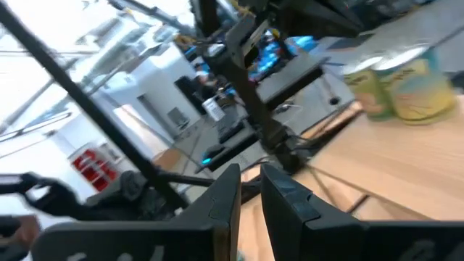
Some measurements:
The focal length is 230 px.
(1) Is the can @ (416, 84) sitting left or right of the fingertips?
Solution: Going by the photo, right.
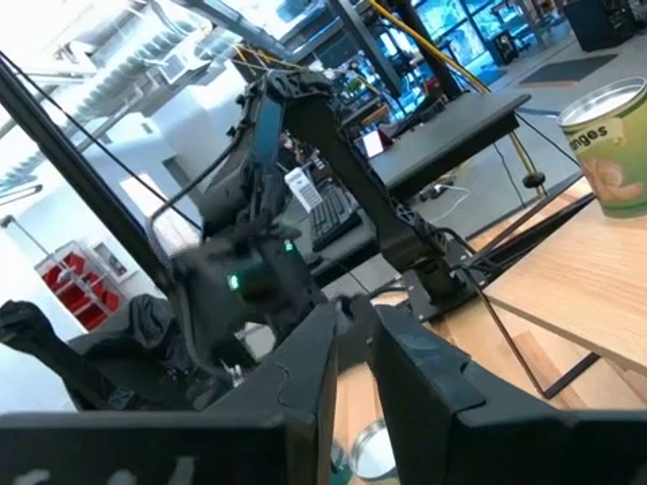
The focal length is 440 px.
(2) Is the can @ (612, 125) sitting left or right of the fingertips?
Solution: Going by the photo, right.
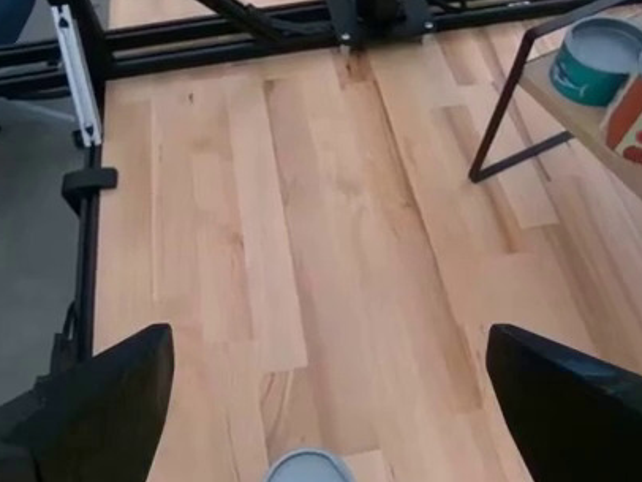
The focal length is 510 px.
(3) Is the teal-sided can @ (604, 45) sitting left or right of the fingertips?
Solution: Going by the photo, right.
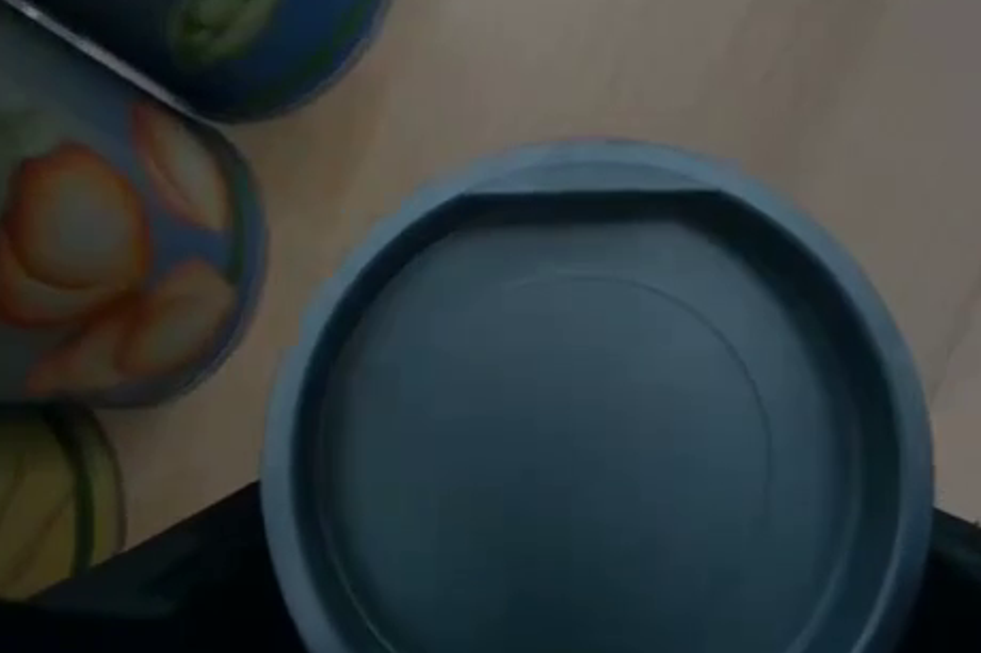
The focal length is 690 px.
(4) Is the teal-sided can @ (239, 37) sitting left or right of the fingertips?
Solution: Going by the photo, left.
